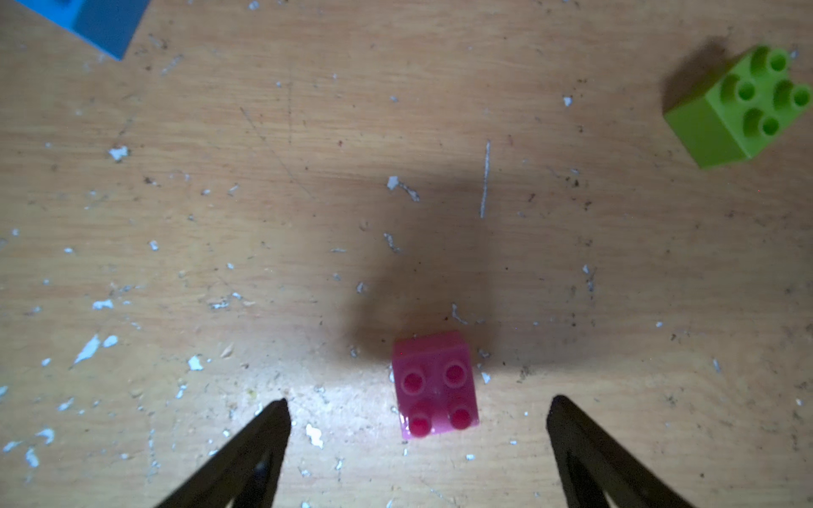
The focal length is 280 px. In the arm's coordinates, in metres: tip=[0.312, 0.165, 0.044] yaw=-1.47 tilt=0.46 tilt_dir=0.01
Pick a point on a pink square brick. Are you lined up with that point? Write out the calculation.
Pink square brick: at (435, 387)
Where the gripper would land: (410, 395)
Gap right in the image ≈ 0.009 m
Gap up in the image ≈ 0.001 m
Image right, in the arm's axes = (cos(yaw), sin(yaw)) = (cos(-1.47), sin(-1.47)) = (0.101, -0.995)
Image up, in the arm's axes = (-sin(yaw), cos(yaw)) = (0.995, 0.101)
Move = gap right × image right + gap up × image up = 0.009 × (0.101, -0.995) + 0.001 × (0.995, 0.101) = (0.002, -0.009) m
New position = tip + move = (0.312, 0.165) + (0.002, -0.009) = (0.314, 0.156) m
Distance to move = √(0.002² + (-0.009)²) = 0.009 m
Lined up (within 0.02 m)? 0.009 < 0.02, so yes
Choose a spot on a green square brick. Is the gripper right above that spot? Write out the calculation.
Green square brick: at (739, 110)
Where the gripper would land: (410, 395)
Gap right in the image ≈ 0.131 m
Gap up in the image ≈ 0.104 m
Image right, in the arm's axes = (cos(yaw), sin(yaw)) = (cos(-1.47), sin(-1.47)) = (0.101, -0.995)
Image up, in the arm's axes = (-sin(yaw), cos(yaw)) = (0.995, 0.101)
Move = gap right × image right + gap up × image up = 0.131 × (0.101, -0.995) + 0.104 × (0.995, 0.101) = (0.117, -0.120) m
New position = tip + move = (0.312, 0.165) + (0.117, -0.120) = (0.429, 0.045) m
Distance to move = √(0.117² + (-0.120)²) = 0.168 m
Lined up (within 0.02 m)? 0.168 ≥ 0.02, so no
